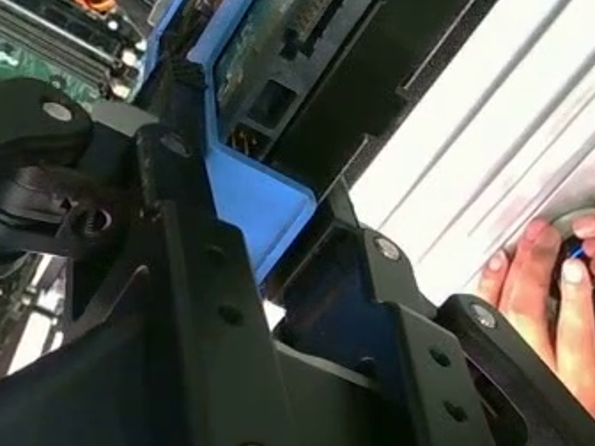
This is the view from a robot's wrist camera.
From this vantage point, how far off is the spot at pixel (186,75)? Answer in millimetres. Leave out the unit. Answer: 141
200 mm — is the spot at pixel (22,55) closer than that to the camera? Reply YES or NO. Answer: NO
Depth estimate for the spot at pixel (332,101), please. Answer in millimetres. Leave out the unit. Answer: 125
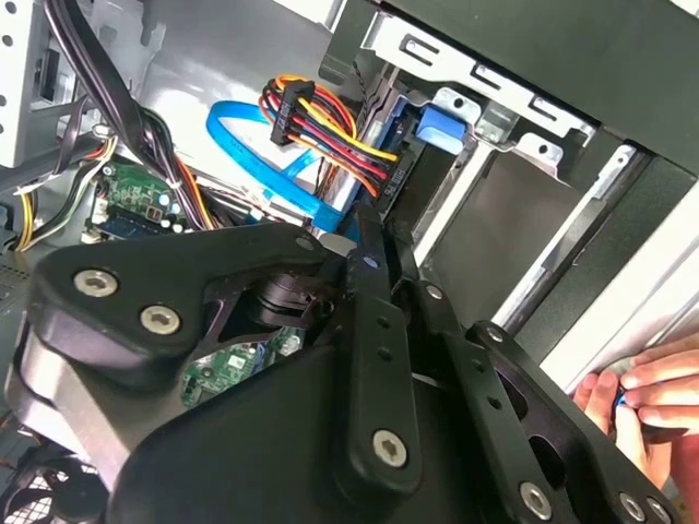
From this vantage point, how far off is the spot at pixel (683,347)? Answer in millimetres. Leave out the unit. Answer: 372
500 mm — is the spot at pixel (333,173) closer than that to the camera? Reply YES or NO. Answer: YES
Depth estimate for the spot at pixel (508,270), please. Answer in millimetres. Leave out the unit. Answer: 219
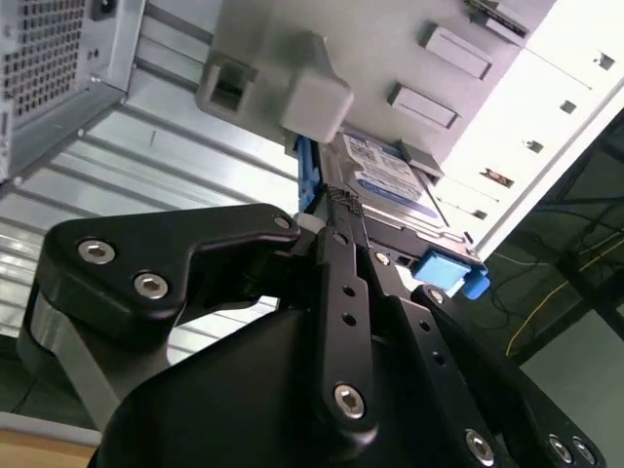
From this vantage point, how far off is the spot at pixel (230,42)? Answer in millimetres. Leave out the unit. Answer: 289
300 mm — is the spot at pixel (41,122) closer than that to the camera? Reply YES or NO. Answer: YES
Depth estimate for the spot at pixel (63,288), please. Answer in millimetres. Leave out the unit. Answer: 67
